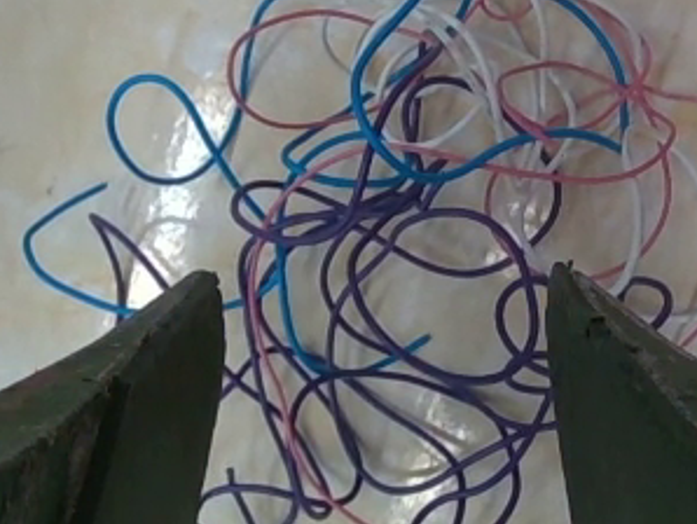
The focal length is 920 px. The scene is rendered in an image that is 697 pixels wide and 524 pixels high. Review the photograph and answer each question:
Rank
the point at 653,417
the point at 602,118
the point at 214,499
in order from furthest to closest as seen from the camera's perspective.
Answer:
the point at 214,499
the point at 602,118
the point at 653,417

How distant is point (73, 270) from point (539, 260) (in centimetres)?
13.1

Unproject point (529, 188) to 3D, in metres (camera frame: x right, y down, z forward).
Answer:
(0.045, -0.018, 0.224)

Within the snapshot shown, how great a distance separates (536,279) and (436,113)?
0.161 feet

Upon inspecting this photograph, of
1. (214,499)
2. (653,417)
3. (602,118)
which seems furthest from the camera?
(214,499)

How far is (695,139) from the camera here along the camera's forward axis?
0.691 ft

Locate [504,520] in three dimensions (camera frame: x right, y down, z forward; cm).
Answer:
(3.7, 6.0, 21.8)

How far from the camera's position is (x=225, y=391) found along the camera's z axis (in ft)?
0.81

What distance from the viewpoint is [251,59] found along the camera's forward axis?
24.7 cm

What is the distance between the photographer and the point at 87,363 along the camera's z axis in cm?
10.5

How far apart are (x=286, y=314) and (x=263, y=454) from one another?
0.124 ft

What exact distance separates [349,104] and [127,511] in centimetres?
15.5

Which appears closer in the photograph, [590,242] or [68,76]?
[590,242]

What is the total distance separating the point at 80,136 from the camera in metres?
0.26

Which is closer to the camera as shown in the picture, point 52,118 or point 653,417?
point 653,417

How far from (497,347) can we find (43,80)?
151mm

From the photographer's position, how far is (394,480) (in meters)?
0.24

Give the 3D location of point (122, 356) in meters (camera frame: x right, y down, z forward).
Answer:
(-0.025, 0.010, 0.106)

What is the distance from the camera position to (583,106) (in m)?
0.22

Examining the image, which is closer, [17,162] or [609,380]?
[609,380]

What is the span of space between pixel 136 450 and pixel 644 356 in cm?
5.7

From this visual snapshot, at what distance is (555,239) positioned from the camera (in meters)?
0.22

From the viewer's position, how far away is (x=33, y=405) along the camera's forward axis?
0.09m
